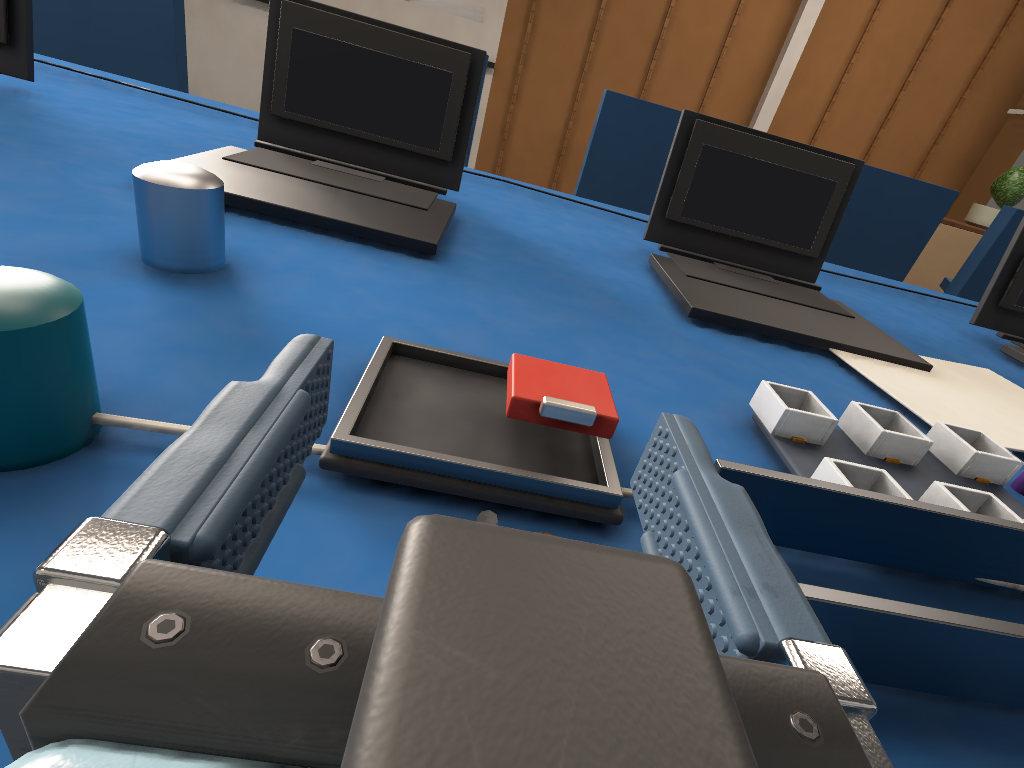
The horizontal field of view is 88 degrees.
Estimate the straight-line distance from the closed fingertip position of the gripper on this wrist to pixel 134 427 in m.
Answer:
0.198

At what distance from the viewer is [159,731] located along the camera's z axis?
51 mm

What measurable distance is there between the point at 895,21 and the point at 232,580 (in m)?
5.681

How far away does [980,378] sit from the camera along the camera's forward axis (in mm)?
692

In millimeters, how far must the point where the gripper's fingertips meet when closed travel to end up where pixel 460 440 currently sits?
147

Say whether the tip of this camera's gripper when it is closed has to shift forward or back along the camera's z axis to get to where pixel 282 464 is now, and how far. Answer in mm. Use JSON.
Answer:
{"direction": "back", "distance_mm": 36}

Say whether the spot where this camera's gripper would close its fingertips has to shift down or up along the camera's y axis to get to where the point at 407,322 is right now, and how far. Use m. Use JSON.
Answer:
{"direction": "up", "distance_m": 0.061}

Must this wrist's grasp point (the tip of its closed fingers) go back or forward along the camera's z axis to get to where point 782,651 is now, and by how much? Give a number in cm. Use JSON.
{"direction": "back", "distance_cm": 6.7}

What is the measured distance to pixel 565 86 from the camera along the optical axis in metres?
4.277

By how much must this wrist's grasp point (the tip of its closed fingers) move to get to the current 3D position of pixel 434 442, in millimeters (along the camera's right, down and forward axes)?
(-37, 23, 136)

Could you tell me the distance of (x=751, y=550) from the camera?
111 millimetres

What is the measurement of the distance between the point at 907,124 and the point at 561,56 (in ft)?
9.572

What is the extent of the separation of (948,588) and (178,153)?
2.993 feet

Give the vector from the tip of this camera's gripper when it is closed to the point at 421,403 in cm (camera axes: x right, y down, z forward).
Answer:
(-4.9, 0.2, 16.5)

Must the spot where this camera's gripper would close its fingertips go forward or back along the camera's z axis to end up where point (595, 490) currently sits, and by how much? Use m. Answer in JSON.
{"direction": "forward", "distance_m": 0.119}

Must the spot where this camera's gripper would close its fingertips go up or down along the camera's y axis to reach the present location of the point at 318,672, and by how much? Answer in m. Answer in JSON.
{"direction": "down", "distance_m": 0.023}

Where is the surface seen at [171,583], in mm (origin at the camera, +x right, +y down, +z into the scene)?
(-41, 24, 64)

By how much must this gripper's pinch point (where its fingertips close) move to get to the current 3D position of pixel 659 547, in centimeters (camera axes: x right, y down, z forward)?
(4.4, 3.3, -1.9)

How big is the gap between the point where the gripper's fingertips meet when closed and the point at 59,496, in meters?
0.198

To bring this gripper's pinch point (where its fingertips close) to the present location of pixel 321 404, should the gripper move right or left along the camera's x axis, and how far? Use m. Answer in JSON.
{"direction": "left", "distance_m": 0.047}
